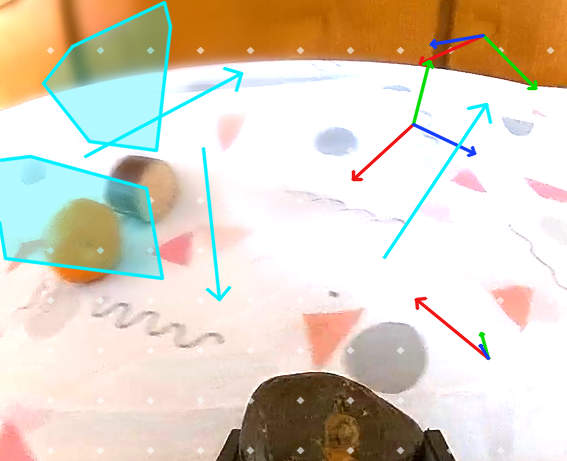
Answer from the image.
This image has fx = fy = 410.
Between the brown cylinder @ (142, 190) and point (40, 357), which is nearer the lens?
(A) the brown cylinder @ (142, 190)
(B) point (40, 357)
B
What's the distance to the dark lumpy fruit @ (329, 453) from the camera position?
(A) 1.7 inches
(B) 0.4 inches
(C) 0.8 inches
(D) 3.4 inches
D
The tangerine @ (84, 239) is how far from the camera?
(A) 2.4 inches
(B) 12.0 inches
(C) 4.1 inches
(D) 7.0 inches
D
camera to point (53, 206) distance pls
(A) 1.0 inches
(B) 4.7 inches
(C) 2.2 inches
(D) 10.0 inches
D
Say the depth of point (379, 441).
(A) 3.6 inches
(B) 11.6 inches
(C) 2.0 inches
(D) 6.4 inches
A
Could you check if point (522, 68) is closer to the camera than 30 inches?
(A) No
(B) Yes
B
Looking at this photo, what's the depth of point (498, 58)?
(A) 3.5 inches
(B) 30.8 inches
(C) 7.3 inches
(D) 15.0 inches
D
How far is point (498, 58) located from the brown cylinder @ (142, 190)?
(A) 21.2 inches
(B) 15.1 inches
B
